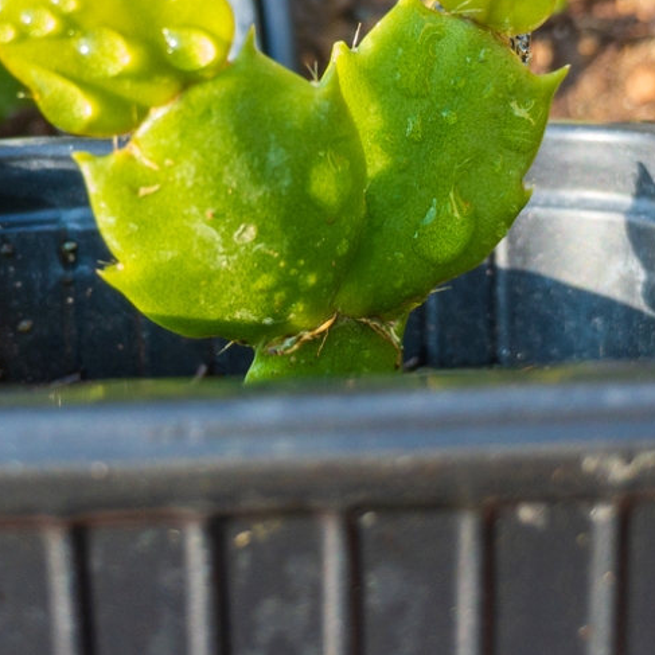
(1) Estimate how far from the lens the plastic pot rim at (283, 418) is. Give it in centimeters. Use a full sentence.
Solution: Looking through the camera, the plastic pot rim at (283, 418) is about 8.0 centimeters away.
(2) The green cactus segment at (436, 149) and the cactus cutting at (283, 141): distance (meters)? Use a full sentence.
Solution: From the green cactus segment at (436, 149) to the cactus cutting at (283, 141) it is 0.011 meters.
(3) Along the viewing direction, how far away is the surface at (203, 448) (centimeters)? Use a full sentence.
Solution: The surface at (203, 448) appears at a camera distance of 8.0 centimeters.
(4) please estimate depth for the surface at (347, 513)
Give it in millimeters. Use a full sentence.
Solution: The depth of the surface at (347, 513) is 83 millimeters.
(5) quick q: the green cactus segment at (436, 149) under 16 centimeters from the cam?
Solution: yes
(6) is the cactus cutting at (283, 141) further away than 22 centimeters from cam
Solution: no
